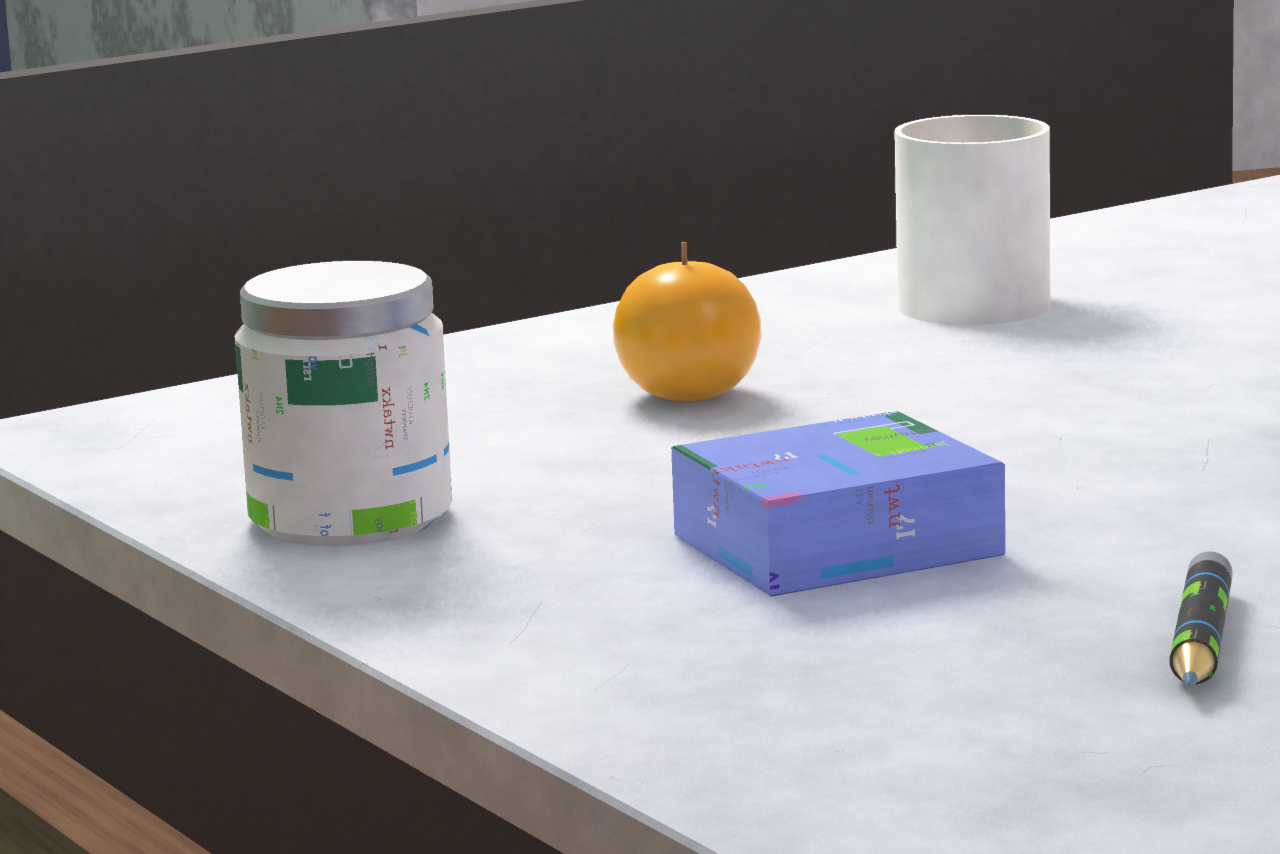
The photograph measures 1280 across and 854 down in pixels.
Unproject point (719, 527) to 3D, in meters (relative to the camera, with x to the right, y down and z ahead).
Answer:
(0.030, 0.038, 1.307)

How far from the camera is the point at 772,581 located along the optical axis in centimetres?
127.2

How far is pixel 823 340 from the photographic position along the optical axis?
164.3cm

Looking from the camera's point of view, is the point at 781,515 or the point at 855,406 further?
the point at 855,406

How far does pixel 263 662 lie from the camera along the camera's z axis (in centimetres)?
128.7

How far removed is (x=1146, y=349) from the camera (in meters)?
1.603

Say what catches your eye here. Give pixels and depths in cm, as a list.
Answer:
- box [838,502]: 127.5 cm
- marker [1201,618]: 118.2 cm

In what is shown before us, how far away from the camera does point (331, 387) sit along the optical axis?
133.2 centimetres

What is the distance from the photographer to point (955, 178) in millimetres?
1643

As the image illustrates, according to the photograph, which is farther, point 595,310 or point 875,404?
point 595,310

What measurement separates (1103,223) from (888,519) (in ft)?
2.042

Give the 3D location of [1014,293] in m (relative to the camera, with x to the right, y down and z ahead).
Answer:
(0.182, -0.065, 1.661)

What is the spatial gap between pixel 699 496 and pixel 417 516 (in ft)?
0.387

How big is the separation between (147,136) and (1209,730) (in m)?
0.856

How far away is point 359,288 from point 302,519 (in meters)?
0.094

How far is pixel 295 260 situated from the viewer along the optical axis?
1.872 m

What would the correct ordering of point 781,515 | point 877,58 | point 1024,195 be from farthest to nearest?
1. point 877,58
2. point 1024,195
3. point 781,515

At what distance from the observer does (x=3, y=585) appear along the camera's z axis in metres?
1.815
